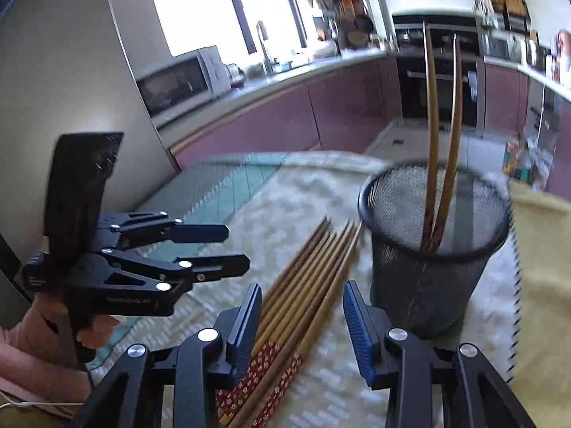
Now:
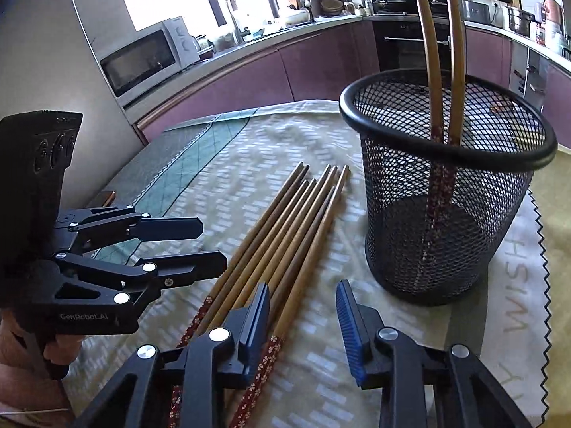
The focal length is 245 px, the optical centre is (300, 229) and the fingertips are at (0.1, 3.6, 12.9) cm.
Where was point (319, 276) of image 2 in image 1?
[333, 312]
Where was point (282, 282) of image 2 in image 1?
[305, 314]
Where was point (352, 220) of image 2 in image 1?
[363, 270]
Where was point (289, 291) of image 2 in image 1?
[310, 322]
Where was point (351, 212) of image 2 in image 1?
[362, 263]
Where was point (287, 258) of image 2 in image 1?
[310, 297]
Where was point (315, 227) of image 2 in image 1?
[333, 273]
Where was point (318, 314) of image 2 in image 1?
[330, 341]
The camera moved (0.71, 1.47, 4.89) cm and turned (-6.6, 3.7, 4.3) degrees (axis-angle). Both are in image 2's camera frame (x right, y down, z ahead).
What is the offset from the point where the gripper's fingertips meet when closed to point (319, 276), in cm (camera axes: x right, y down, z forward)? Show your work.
In image 1: (333, 312)
Lens distortion: small
Corrected for the turn = (333, 312) rotated by (6.6, -3.7, -4.3) degrees = (321, 279)
Parallax in y = 279 - 276 = 3 px, too small to triangulate
Depth ~ 14.8 cm
Right of the camera = (x - centre x) * depth / focal length = (319 - 300) * 14.8 / 245 = 1.1 cm
Down from the camera = (y - centre y) * depth / focal length = (276 - 229) * 14.8 / 245 = 2.8 cm
From the fingertips = (right, down, depth) - fingertips = (1.1, 2.8, 14.8) - (0.1, 3.6, 12.9) = (1.0, -0.8, 1.9) cm
Would the fingertips close on that exact spot? no
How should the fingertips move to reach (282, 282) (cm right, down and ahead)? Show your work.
In image 1: (305, 314)
Lens distortion: too large to triangulate
Depth ~ 14.6 cm
Right of the camera = (x - centre x) * depth / focal length = (282 - 300) * 14.6 / 245 = -1.1 cm
Down from the camera = (y - centre y) * depth / focal length = (282 - 229) * 14.6 / 245 = 3.2 cm
From the fingertips = (right, down, depth) - fingertips = (-1.1, 3.2, 14.6) - (0.1, 3.6, 12.9) = (-1.2, -0.4, 1.7) cm
Would the fingertips close on that exact spot? no
